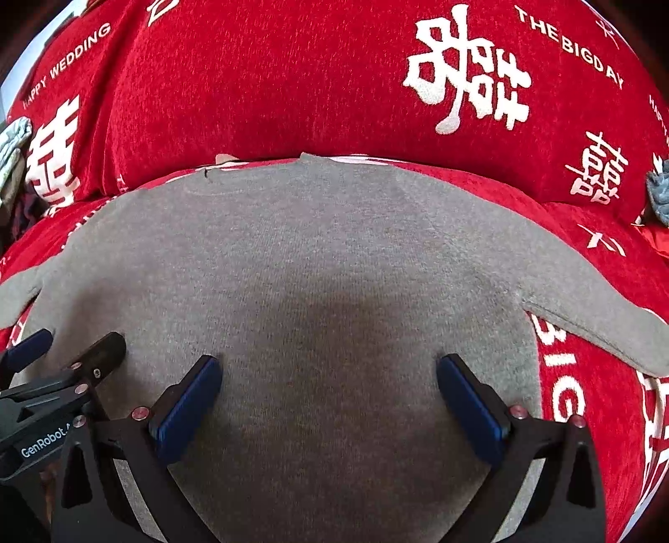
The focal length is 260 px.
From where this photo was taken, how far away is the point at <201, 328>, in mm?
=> 124 mm
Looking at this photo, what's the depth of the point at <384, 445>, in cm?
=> 8.5 cm
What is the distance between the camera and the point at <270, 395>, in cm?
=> 10.0 cm
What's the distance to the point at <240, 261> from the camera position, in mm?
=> 157 mm
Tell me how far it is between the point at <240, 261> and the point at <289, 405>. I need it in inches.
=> 3.8 in
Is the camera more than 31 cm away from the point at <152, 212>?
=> no
